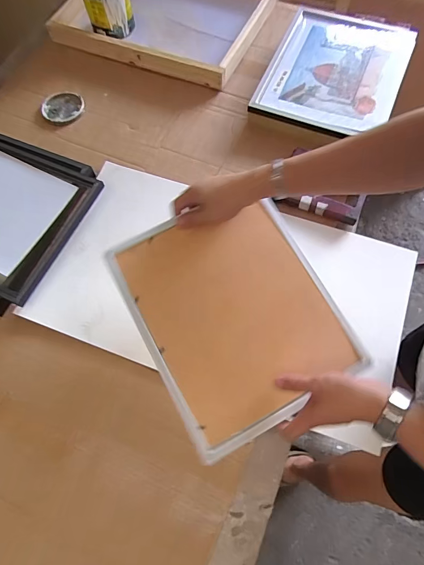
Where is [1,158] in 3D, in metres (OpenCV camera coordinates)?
(-0.411, -0.242, 0.663)

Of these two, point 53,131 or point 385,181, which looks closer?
point 385,181

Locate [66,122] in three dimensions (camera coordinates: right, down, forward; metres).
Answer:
(-0.321, -0.352, 0.753)

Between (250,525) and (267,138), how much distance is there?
691 mm

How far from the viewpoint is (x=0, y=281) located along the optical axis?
1.895 feet

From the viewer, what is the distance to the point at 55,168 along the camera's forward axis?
659mm

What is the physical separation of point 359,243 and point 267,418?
363 millimetres

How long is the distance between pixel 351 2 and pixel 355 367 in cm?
145.0

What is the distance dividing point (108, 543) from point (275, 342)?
14.52 inches

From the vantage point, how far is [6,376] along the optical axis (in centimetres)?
55.9

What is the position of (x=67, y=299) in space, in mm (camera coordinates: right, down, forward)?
(-246, 29, 574)

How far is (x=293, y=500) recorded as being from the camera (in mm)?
1123

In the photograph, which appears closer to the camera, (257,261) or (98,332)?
(257,261)

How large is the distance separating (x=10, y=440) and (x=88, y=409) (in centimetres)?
13.2

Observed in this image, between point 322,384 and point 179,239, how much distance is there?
281 mm

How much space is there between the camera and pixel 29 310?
571mm

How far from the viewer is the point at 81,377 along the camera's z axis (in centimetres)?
54.8

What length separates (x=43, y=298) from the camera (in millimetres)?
571

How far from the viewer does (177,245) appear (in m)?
0.51

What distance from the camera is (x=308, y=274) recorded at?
0.50 m

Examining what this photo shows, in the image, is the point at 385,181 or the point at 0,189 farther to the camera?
the point at 0,189

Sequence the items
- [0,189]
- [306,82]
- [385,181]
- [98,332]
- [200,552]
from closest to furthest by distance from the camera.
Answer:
[385,181] < [200,552] < [98,332] < [0,189] < [306,82]

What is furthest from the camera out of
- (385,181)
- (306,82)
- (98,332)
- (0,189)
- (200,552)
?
(306,82)
